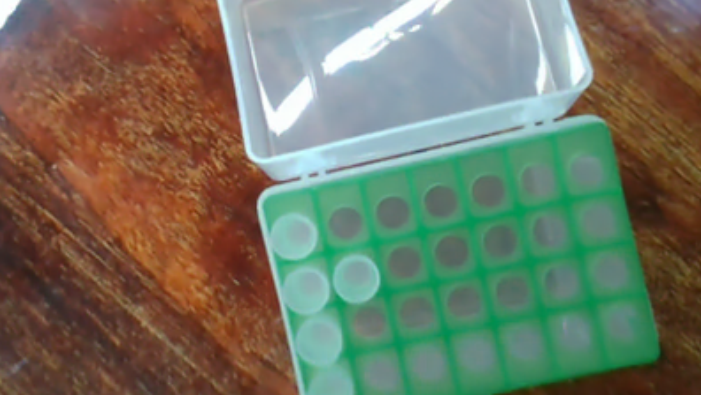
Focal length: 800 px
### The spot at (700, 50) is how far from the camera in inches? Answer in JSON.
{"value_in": 15.9}

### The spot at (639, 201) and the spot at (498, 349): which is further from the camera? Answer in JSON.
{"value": "spot at (639, 201)"}

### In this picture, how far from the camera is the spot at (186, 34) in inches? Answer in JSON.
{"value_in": 16.2}

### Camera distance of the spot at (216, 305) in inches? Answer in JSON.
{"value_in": 16.2}

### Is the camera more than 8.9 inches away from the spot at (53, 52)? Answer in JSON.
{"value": true}

